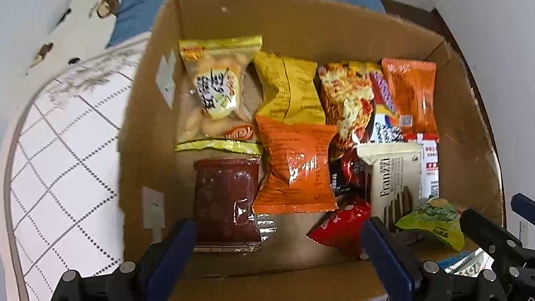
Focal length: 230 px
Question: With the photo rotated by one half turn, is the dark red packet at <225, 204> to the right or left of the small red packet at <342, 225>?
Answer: right

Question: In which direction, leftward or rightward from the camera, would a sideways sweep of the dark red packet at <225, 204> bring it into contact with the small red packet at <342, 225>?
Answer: rightward

